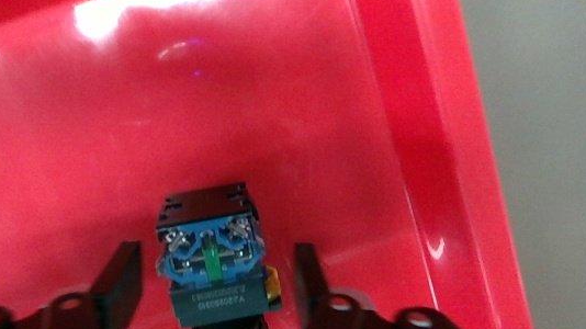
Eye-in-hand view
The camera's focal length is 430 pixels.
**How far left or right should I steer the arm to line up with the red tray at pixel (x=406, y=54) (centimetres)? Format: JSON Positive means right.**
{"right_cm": 6.7}

